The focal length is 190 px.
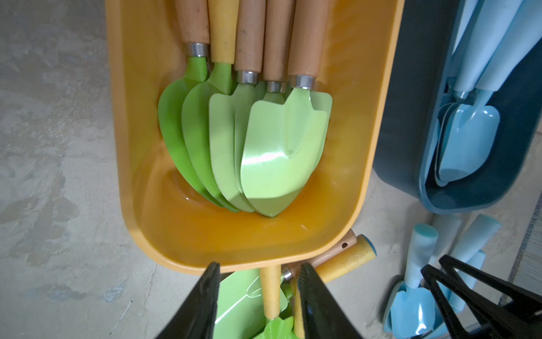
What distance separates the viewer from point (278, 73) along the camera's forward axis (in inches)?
5.64

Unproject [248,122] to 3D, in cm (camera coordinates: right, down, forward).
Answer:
(-1.3, -3.0, 14.2)

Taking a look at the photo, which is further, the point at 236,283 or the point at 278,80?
the point at 236,283

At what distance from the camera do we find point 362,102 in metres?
0.140

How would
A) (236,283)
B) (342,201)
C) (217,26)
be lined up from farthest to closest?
(236,283) → (342,201) → (217,26)

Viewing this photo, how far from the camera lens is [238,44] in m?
0.137

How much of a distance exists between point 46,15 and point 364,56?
0.214 metres

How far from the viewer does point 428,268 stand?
9.82 inches

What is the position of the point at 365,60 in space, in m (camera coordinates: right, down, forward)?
(0.072, -0.071, 0.137)

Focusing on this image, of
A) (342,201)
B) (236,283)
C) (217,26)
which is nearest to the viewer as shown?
(217,26)

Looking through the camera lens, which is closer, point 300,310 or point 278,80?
point 278,80

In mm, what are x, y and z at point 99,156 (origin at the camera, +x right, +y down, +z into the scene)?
(-129, -7, 147)

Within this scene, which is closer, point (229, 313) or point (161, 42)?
point (161, 42)

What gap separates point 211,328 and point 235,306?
0.143m

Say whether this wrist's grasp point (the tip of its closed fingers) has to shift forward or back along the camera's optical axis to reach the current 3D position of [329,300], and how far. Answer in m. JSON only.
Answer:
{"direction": "back", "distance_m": 0.025}

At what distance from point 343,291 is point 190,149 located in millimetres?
268

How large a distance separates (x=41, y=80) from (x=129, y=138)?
0.101m

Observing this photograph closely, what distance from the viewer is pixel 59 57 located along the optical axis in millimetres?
128

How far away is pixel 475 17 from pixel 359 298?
33.7cm

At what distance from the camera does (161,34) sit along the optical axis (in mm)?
135

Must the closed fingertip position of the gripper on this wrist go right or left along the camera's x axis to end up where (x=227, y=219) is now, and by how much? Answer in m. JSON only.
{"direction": "left", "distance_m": 0.033}

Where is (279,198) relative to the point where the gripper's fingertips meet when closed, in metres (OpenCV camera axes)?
(0.012, -0.024, 0.074)

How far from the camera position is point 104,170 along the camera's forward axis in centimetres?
15.0

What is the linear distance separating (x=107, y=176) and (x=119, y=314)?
4.98 inches

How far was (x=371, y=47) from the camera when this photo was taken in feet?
0.431

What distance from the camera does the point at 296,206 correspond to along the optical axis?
0.608 ft

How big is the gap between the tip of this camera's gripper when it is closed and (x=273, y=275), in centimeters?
10.1
